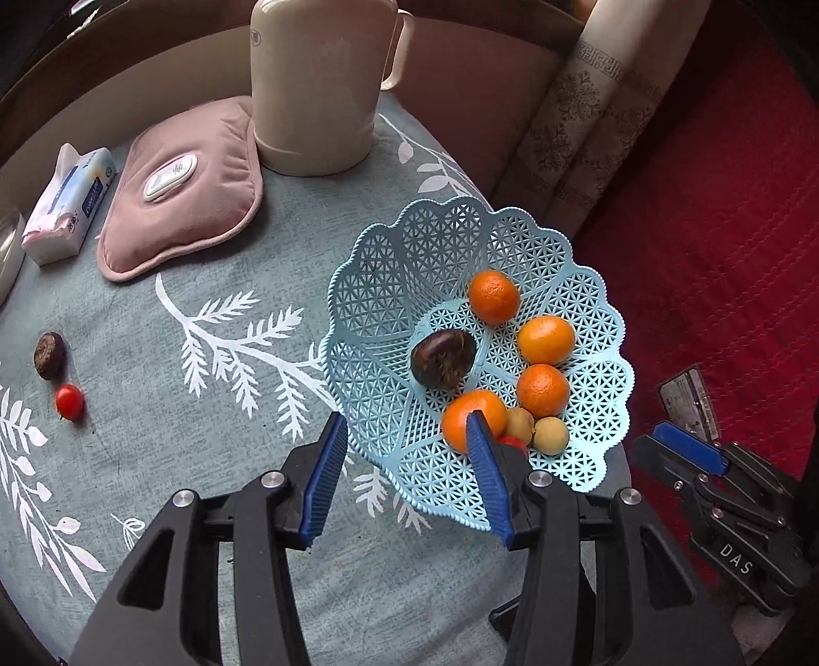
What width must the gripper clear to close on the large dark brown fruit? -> roughly 4.0 cm
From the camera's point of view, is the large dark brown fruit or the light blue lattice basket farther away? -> The farther one is the light blue lattice basket.
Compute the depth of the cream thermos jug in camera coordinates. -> 18.1 cm from the camera.
